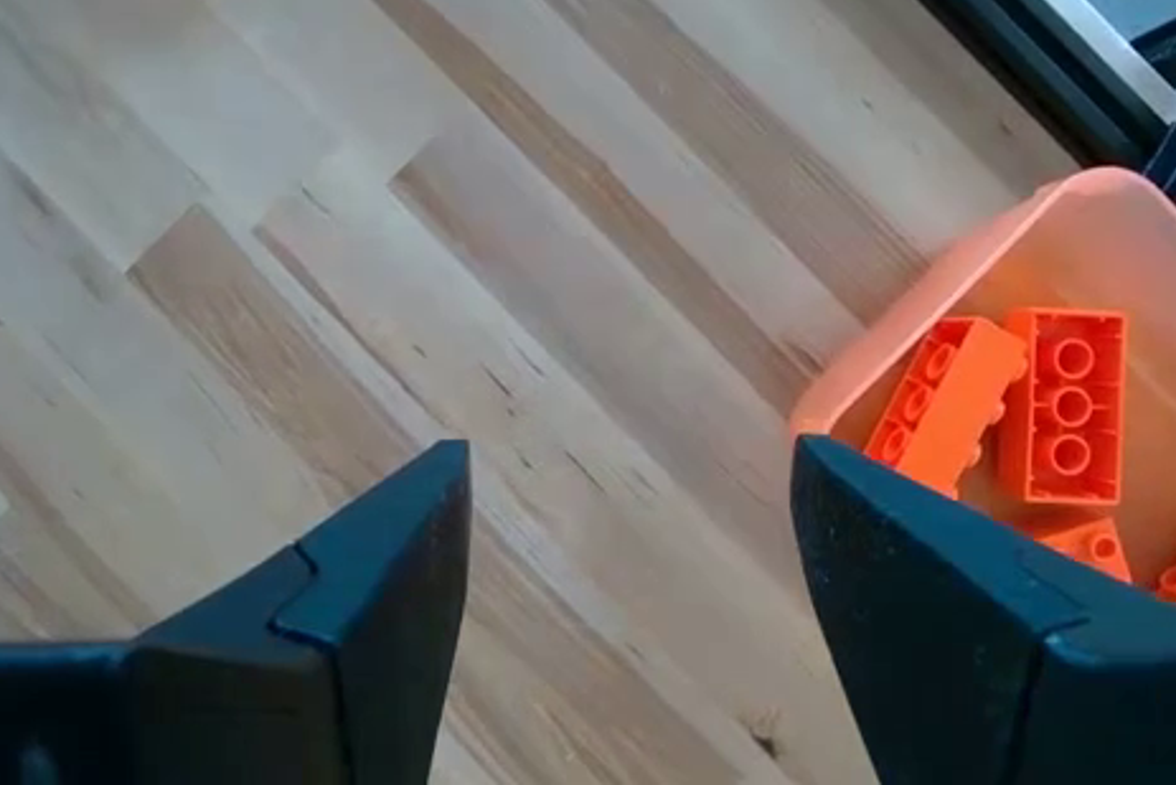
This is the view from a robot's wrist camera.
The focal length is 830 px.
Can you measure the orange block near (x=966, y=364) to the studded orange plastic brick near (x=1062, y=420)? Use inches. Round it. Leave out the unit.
2

